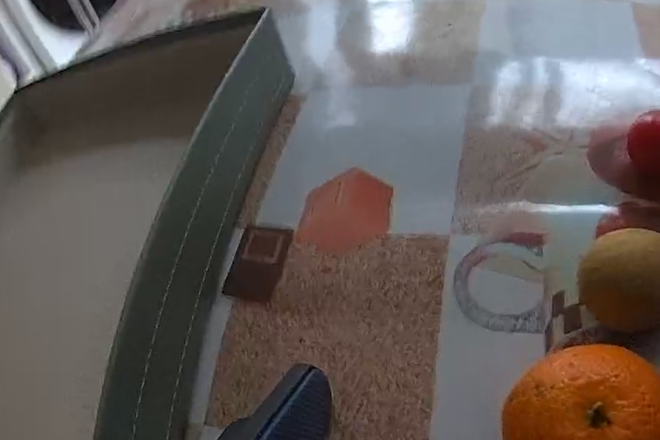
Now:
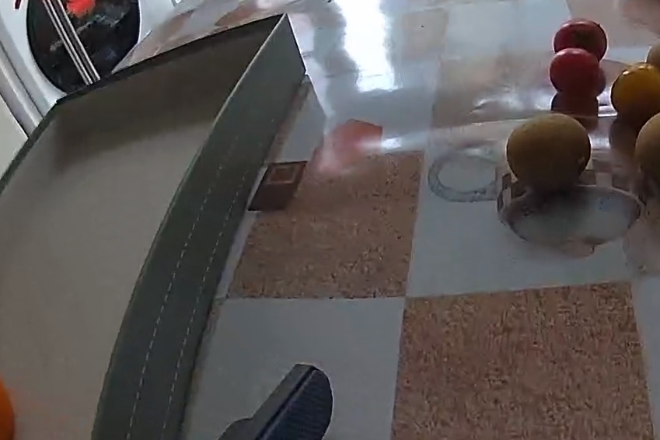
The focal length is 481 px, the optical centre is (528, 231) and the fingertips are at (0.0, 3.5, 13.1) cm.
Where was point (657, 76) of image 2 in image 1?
out of view
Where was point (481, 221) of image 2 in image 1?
[523, 363]
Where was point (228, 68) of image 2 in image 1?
[206, 69]
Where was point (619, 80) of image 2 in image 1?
out of view
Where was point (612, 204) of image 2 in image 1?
out of view
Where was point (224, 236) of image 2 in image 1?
[193, 333]
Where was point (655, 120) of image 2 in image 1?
out of view
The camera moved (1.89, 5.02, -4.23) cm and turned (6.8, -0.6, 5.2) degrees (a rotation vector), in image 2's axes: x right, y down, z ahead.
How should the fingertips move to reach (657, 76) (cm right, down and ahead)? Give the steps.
Same point in image 1: out of view, so can't triangulate
Depth: about 16.8 cm
Right of the camera: about 4.8 cm
Down from the camera: about -5.8 cm
Offset = (right, down, depth) - fingertips = (4.8, -5.8, 16.8) - (0.0, 3.5, 13.1) = (4.8, -9.3, 3.7) cm
Is that point where the fingertips would close? no
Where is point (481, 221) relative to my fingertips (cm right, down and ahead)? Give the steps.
Same point in image 1: (523, 363)
Lens distortion: small
Without the rotation = (523, 363) rotated by (-6.8, 0.6, -5.2) degrees = (543, 426)
Disparity in y = 426 - 221 = 205 px
Pixels from centre = 426 - 231 = 195 px
Depth = (focal length * move down - pixels from centre * move ahead) / disparity = (481 * 5.02 - 195 * (-4.23)) / 205 = (2414.62 - (-824.85)) / 205 = 3239.47 / 205 = 15.8 cm
Right of the camera = (x - centre x) * depth / focal length = (481 - 528) * 15.8 / 481 = -1.5 cm
Down from the camera = (y - centre y) * depth / focal length = (221 - 231) * 15.8 / 481 = -0.3 cm
Offset = (right, down, depth) - fingertips = (-1.5, -0.3, 15.8) - (0.0, 3.5, 13.1) = (-1.5, -3.8, 2.7) cm
Is that point where the fingertips would close? no
